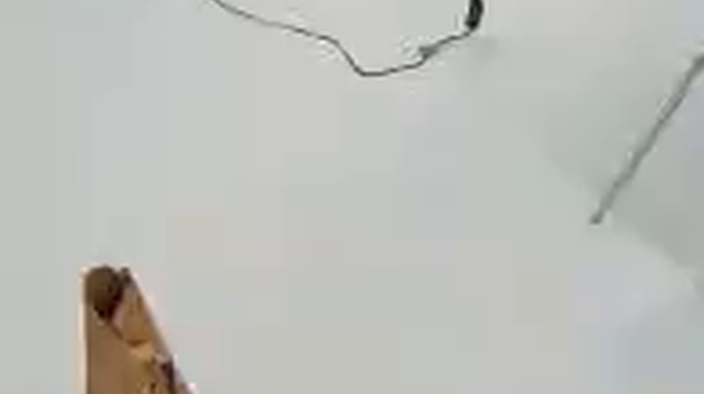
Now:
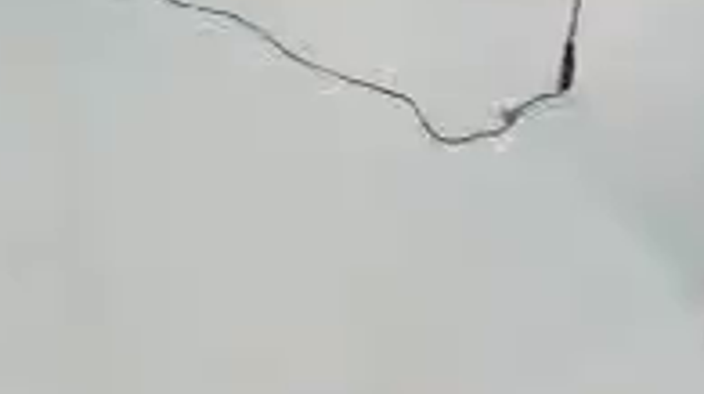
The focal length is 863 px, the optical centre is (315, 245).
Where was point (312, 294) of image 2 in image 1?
[247, 199]
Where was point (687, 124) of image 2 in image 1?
[583, 56]
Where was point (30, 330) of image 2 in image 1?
out of view
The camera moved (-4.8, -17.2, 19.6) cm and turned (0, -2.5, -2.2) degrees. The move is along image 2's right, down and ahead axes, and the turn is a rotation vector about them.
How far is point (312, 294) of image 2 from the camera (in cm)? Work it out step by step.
In image 1: (247, 199)
Lens distortion: small
Corrected for the turn = (247, 199) rotated by (0, 2.5, 2.2) degrees = (287, 197)
Disparity in y = 197 - 294 = -97 px
Pixels from centre = 197 - 245 = -48 px
Depth = (focal length * move down - pixels from centre * move ahead) / disparity = (863 * (-17.2) - (-48) * 19.6) / (-97) = (-14843.6 - (-940.8)) / (-97) = -13902.8 / (-97) = 143.3 cm
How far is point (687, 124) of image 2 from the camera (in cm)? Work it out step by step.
In image 1: (583, 56)
Lens distortion: small
Corrected for the turn = (583, 56) rotated by (0, 2.5, 2.2) degrees = (632, 64)
Disparity in y = 64 - 124 = -60 px
Pixels from centre = 64 - 245 = -181 px
Depth = (focal length * move down - pixels from centre * move ahead) / disparity = (863 * (-17.2) - (-181) * 19.6) / (-60) = (-14843.6 - (-3547.6)) / (-60) = -11296 / (-60) = 188.3 cm
